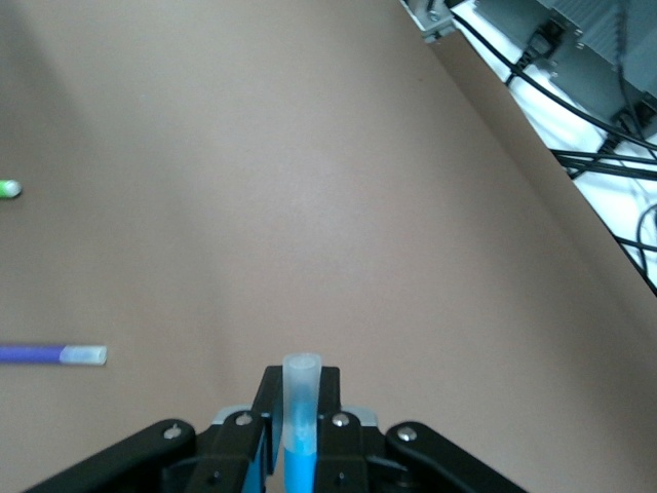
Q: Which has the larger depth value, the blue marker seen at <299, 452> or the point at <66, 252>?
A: point at <66, 252>
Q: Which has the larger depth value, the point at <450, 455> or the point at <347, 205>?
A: point at <347, 205>
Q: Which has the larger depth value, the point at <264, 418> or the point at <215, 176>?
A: point at <215, 176>
